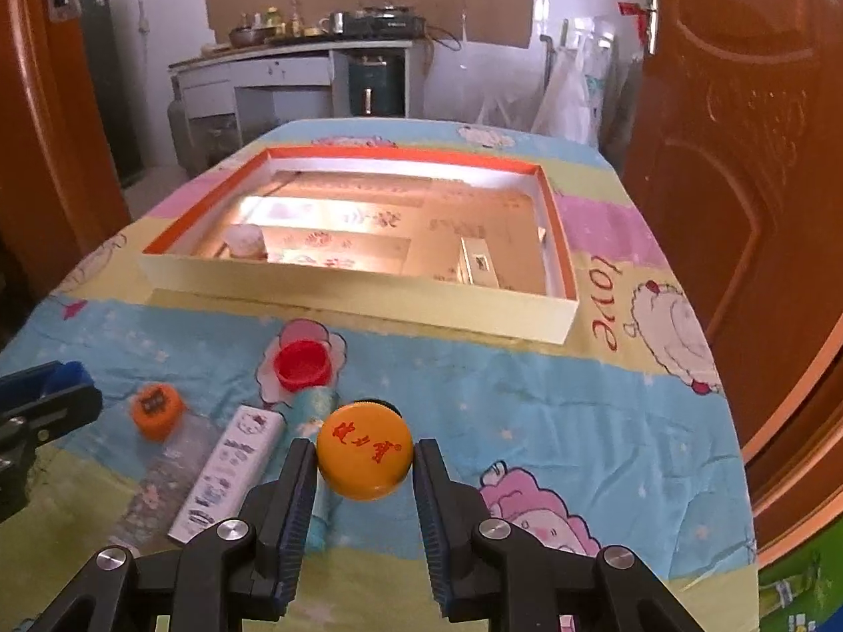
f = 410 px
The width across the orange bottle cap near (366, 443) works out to 0.028 metres.
